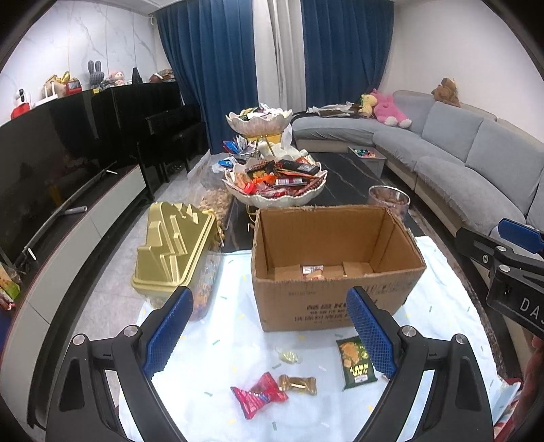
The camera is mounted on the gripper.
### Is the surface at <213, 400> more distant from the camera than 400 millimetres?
No.

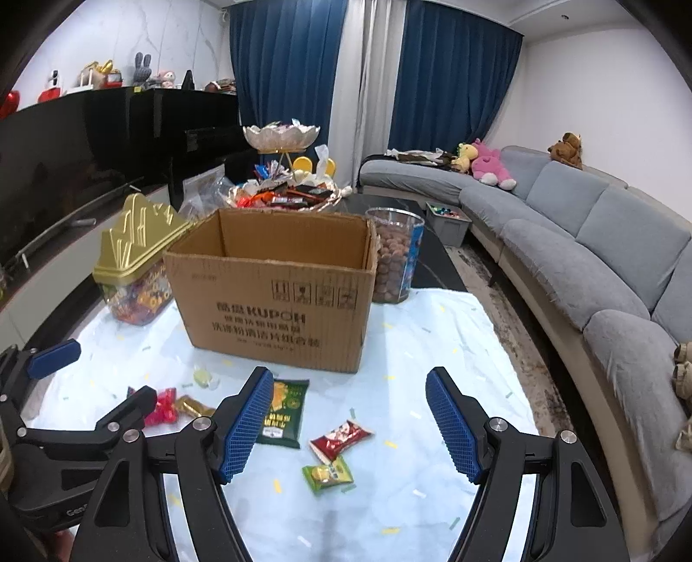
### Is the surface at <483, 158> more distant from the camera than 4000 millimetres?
No.

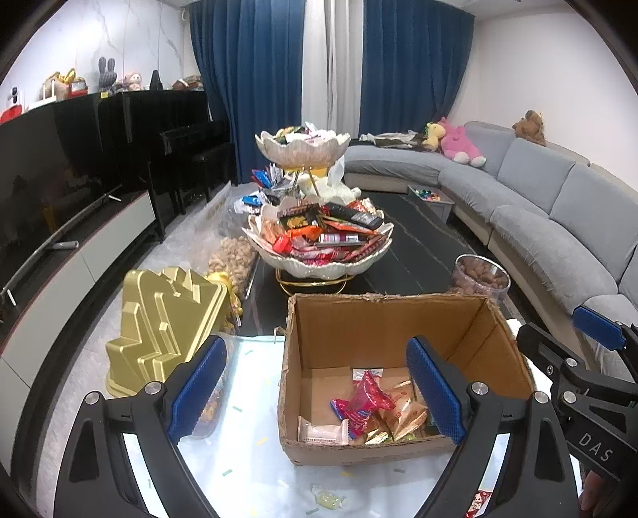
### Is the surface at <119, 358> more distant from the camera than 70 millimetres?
Yes.

